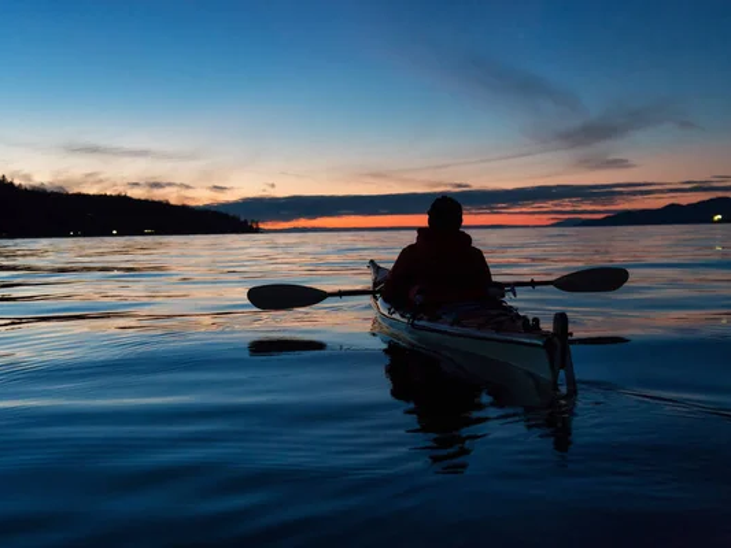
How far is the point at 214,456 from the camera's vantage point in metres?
5.00

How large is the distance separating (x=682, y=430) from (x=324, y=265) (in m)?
30.2

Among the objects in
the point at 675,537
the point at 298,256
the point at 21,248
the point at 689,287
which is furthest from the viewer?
the point at 21,248

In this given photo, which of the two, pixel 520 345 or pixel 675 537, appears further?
pixel 520 345

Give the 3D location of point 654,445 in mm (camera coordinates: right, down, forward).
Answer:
(2337, 1391, 5007)

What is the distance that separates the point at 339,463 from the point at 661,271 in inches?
921

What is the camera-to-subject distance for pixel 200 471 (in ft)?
15.2

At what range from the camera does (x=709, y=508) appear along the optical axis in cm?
386

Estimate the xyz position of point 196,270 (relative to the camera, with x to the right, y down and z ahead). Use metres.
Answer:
(-8.65, -0.17, 31.29)

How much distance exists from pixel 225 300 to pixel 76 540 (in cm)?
1425

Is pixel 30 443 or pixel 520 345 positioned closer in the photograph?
pixel 30 443

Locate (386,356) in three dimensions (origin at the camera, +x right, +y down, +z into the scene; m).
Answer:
(0.32, 1.32, 9.75)

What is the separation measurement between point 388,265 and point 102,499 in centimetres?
3072

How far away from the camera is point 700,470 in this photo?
4500 millimetres

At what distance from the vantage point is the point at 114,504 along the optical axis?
4074mm

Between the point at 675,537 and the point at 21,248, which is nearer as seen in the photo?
the point at 675,537

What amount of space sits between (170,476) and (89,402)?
9.28 ft

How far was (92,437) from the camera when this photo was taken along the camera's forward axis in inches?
219

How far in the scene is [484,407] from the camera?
6400 millimetres

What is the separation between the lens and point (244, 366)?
29.5 ft

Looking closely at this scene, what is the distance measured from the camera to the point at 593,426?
5.57m

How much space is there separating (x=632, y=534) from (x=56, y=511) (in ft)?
11.8

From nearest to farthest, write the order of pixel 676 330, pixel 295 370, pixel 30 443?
pixel 30 443, pixel 295 370, pixel 676 330
